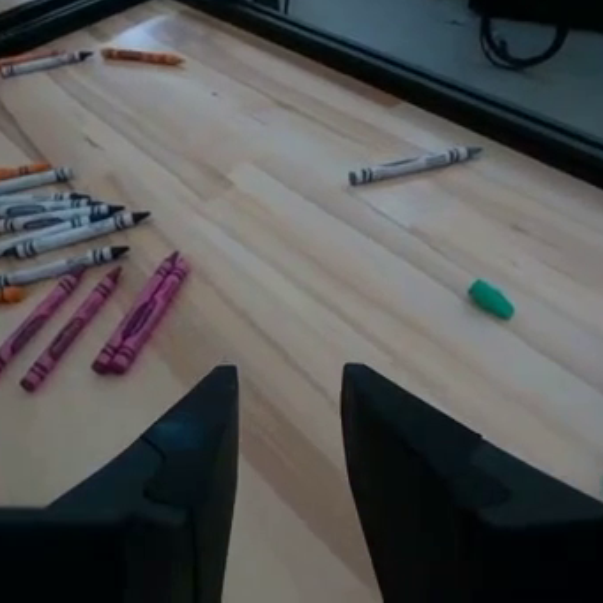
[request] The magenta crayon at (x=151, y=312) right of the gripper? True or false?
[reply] False
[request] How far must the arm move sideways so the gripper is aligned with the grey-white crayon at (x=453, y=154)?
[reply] 5.3 inches right
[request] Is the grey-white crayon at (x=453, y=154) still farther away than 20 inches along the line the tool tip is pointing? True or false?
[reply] False
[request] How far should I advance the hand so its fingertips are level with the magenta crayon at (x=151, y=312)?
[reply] 7.9 inches
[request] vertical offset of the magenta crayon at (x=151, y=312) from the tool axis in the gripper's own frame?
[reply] 2.8 inches down
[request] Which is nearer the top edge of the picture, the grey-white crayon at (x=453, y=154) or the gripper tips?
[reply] The grey-white crayon at (x=453, y=154)
